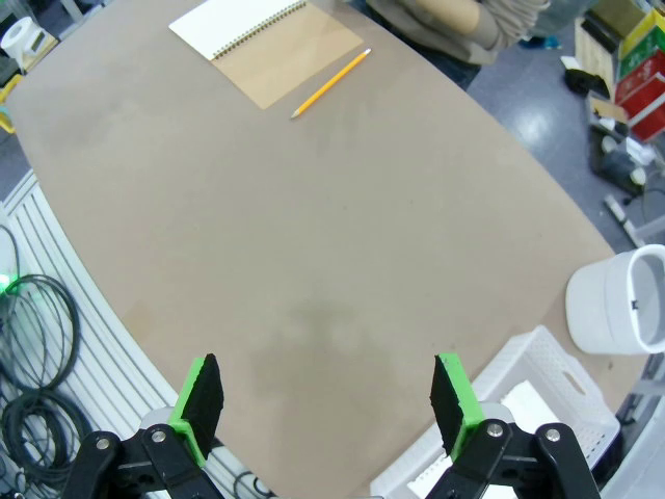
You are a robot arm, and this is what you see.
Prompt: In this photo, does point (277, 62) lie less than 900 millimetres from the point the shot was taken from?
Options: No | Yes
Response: Yes

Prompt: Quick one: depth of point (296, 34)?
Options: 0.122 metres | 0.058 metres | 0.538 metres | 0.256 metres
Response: 0.538 metres

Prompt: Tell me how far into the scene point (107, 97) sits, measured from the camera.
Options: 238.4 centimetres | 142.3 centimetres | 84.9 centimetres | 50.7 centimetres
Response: 50.7 centimetres

